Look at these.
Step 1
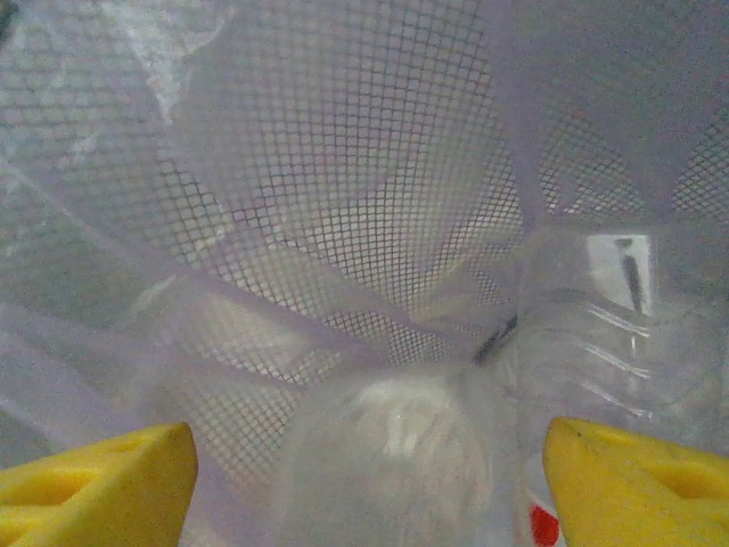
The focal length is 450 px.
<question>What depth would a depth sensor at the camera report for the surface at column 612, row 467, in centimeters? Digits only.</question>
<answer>7.0</answer>
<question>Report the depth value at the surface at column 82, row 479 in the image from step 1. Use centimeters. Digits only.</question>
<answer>7.1</answer>
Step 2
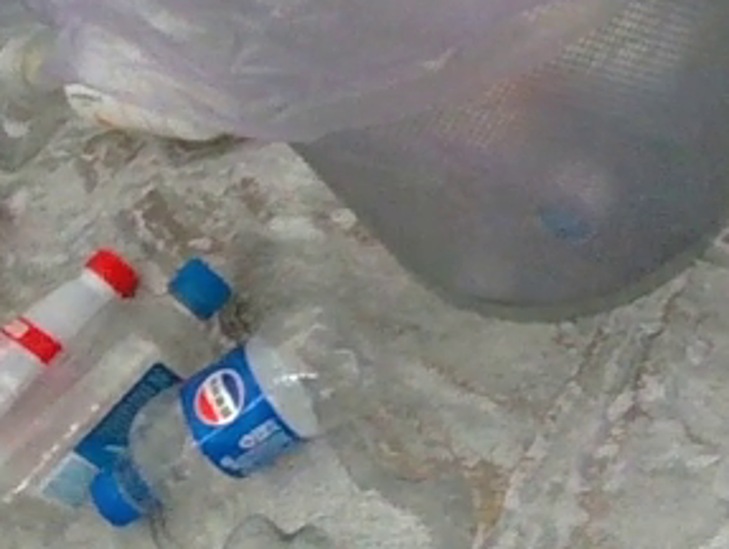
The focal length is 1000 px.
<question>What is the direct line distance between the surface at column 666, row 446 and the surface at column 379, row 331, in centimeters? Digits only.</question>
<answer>16.0</answer>
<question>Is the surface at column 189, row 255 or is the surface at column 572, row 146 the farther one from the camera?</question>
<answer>surface at column 189, row 255</answer>
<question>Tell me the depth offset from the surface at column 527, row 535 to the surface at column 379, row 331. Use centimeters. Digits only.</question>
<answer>7.7</answer>
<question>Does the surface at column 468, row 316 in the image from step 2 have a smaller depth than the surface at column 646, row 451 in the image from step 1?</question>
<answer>No</answer>
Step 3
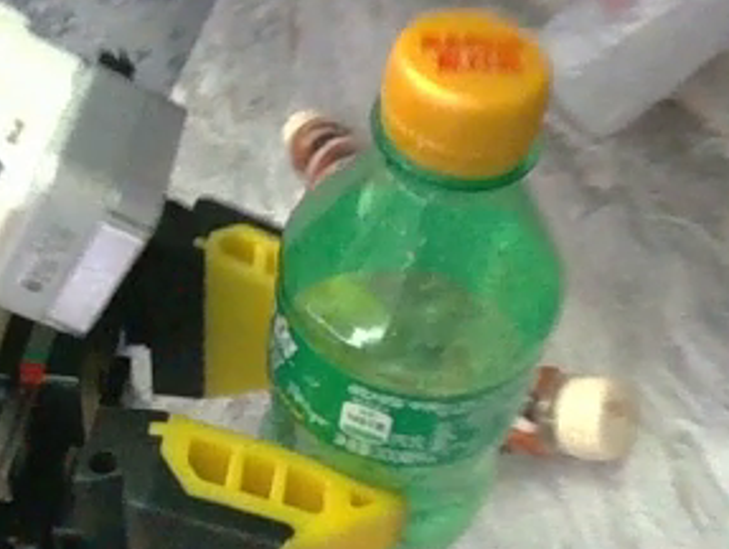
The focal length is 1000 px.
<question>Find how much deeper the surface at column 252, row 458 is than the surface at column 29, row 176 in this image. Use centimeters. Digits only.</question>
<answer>4.2</answer>
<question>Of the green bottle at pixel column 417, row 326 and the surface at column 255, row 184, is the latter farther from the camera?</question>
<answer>Yes</answer>
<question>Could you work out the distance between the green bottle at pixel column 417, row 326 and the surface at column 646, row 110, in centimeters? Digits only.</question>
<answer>23.2</answer>
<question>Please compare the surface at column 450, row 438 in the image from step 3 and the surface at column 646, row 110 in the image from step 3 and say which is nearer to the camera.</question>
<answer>surface at column 450, row 438 in the image from step 3</answer>
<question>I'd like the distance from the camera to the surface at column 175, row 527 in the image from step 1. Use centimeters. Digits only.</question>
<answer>8.6</answer>
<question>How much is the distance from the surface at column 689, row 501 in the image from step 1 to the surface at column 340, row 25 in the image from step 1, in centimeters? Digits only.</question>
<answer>19.1</answer>
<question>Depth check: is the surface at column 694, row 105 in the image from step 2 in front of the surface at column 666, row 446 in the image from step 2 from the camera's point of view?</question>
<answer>Yes</answer>
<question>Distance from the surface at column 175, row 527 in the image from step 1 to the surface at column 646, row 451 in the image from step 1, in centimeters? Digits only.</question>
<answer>8.7</answer>
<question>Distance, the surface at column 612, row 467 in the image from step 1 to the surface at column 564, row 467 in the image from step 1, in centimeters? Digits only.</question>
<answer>1.8</answer>
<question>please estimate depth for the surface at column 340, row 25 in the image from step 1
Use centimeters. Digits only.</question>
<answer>18.4</answer>
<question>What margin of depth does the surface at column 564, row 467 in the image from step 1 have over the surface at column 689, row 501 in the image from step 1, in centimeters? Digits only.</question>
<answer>2.7</answer>
